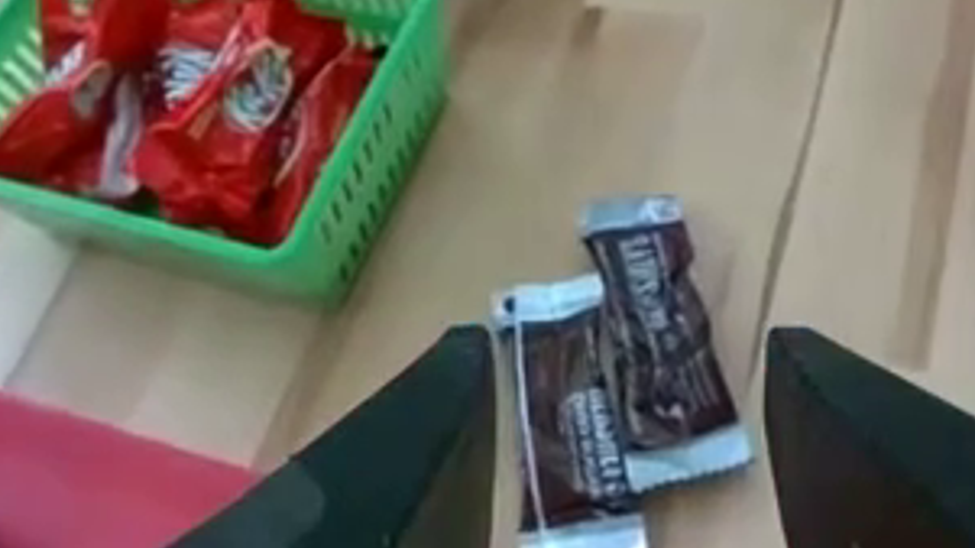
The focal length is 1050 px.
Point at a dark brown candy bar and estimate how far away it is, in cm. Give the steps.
Position in the image: (691, 442)
Edge pixels: (611, 349), (711, 324)
Apparent span = √((711 - 611)² + (349 - 324)²) = 103 px
True span ≈ 2.8 cm
Depth = focal length · true span / apparent span = 1050 · 2.8 / 103 = 28.5 cm
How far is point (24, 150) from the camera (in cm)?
32.6
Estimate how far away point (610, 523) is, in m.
0.264
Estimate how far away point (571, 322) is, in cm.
29.5
